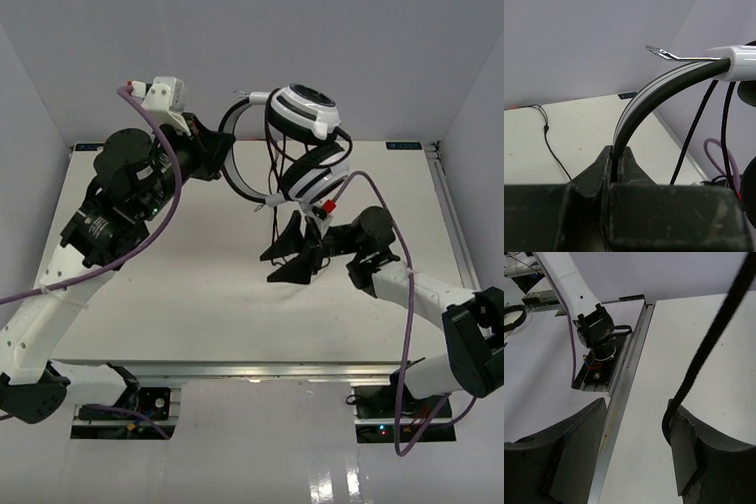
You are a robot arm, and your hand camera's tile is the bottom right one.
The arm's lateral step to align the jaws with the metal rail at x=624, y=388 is 4.4 cm left.
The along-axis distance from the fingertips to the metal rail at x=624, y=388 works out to 21.8 cm.
